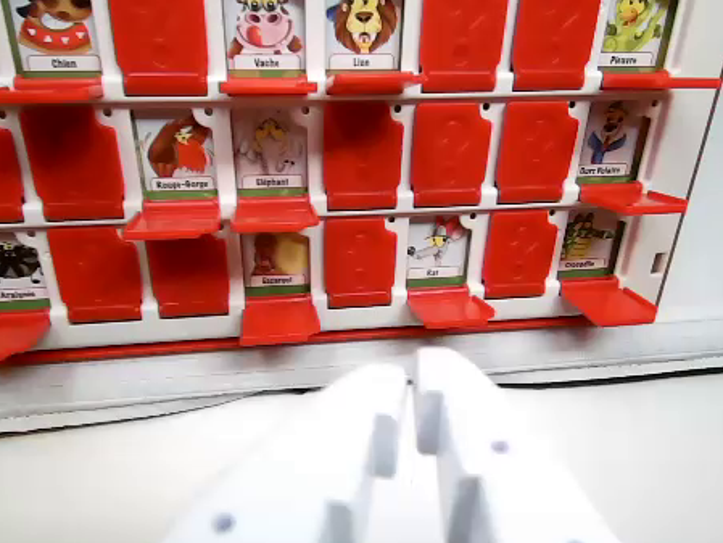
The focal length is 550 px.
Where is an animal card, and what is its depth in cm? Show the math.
Position in the image: (438, 247)
Edges: (437, 216), (437, 287)
Apparent size = 287 - 216 = 71 px
True size ≈ 2.9 cm
Distance from the camera = focal length * true size / apparent size = 550 * 2.9 / 71 = 22.5 cm
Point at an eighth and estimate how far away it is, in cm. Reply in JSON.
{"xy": [607, 300], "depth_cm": 22.3}
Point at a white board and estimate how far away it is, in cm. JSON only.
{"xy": [371, 315], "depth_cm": 22.4}
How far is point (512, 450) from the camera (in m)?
0.076
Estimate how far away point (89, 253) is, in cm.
19.9
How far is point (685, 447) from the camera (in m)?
0.246
